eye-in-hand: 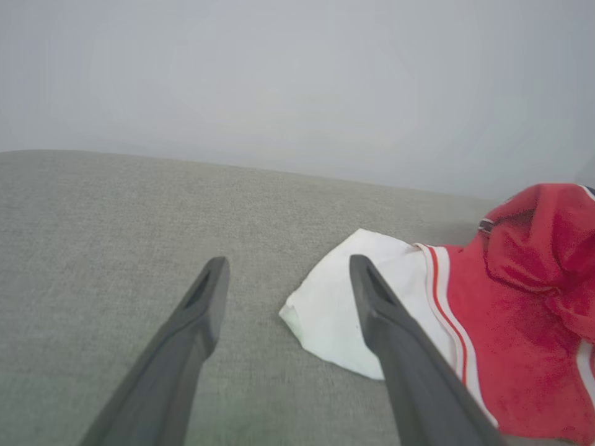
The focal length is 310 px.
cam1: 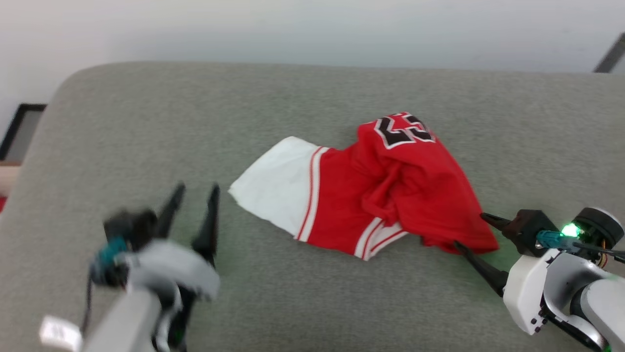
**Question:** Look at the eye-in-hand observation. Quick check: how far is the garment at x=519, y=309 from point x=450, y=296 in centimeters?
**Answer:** 5.8 centimeters

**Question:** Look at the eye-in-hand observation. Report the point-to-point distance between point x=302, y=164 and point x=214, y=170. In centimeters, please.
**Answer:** 22.1 centimeters

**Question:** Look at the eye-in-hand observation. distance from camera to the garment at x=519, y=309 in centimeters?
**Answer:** 23.4 centimeters

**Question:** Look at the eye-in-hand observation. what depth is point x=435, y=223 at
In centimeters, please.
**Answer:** 31.6 centimeters

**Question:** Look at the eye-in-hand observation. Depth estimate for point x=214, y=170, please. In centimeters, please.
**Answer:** 34.5 centimeters

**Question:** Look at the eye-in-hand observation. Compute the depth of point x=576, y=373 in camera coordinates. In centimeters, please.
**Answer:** 19.6 centimeters

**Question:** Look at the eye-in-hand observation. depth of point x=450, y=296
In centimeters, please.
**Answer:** 22.9 centimeters

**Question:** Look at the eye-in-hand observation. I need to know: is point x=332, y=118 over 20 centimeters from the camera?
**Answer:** yes

